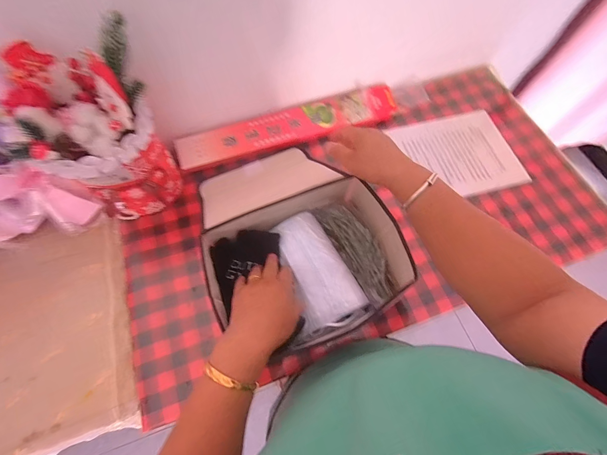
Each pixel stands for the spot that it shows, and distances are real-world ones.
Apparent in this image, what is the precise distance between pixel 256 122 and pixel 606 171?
186.5cm

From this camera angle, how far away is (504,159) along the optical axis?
619 mm

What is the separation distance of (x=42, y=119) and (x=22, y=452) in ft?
1.583

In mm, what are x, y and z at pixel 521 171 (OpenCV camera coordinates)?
(485, -126, 610)

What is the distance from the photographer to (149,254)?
519 millimetres

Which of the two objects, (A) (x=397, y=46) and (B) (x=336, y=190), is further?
(A) (x=397, y=46)

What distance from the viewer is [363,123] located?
2.120 ft

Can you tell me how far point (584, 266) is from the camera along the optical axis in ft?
4.670

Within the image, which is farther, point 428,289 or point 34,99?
point 428,289

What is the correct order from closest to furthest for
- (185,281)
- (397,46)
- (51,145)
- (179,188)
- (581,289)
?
(581,289) → (51,145) → (185,281) → (179,188) → (397,46)

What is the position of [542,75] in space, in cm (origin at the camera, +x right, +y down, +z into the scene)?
(121.4, -77.1, 139.0)

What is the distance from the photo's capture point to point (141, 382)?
1.426 feet

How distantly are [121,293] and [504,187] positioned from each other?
80.2 cm

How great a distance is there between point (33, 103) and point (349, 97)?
1.836ft

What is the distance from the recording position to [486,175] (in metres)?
0.608

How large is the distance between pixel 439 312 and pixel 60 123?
653 millimetres

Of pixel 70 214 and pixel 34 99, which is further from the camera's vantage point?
pixel 70 214

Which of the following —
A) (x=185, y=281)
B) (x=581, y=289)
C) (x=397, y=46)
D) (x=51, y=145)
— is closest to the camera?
(x=581, y=289)

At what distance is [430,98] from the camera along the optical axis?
69.0cm

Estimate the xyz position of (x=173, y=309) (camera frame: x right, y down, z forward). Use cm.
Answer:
(-22.8, 14.5, 48.3)

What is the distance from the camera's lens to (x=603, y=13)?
1016mm

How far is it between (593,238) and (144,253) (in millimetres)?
877

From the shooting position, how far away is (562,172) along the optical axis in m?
0.605
